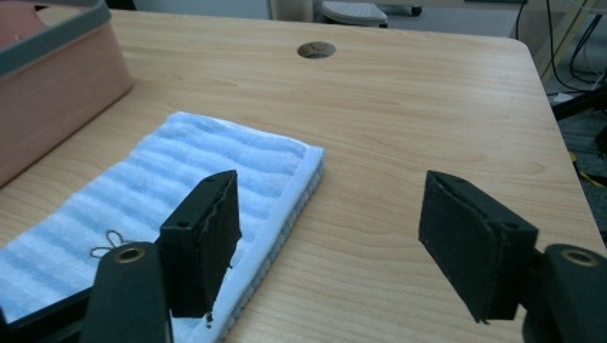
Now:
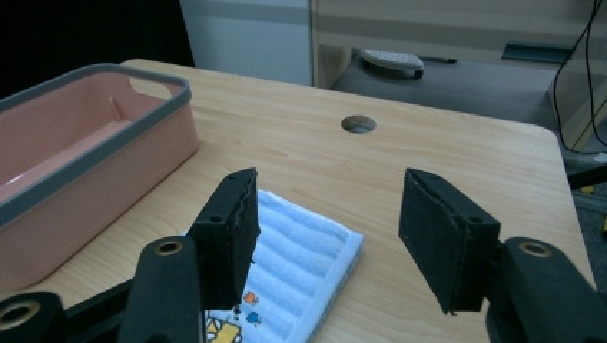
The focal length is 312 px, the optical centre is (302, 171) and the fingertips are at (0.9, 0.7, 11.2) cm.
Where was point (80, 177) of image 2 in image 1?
out of view
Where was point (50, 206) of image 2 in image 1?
out of view
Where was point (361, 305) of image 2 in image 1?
[325, 225]
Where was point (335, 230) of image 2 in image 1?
[290, 146]
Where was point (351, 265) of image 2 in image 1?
[311, 182]
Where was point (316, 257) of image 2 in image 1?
[270, 178]
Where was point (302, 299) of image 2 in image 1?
[254, 223]
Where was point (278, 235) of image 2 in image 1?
[224, 159]
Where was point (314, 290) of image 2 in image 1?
[267, 212]
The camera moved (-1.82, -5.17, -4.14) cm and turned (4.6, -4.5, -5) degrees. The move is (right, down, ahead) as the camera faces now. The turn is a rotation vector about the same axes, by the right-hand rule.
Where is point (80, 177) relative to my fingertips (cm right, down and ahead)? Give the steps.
Same point in image 1: out of view, so can't triangulate
Estimated depth ≈ 27.2 cm
Right of the camera ≈ -19.5 cm
Down from the camera ≈ 0.6 cm
Offset = (right, down, depth) - fingertips = (-19.5, 0.6, 27.2) - (0.9, 0.7, 11.2) = (-20.4, -0.1, 16.0) cm
Is that point where the fingertips would close? no
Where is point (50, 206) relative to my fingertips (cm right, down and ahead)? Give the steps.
Same point in image 1: out of view, so can't triangulate
Estimated depth ≈ 25.6 cm
Right of the camera ≈ -20.9 cm
Down from the camera ≈ 2.9 cm
Offset = (right, down, depth) - fingertips = (-20.9, 2.9, 25.6) - (0.9, 0.7, 11.2) = (-21.8, 2.2, 14.4) cm
Is that point where the fingertips would close? no
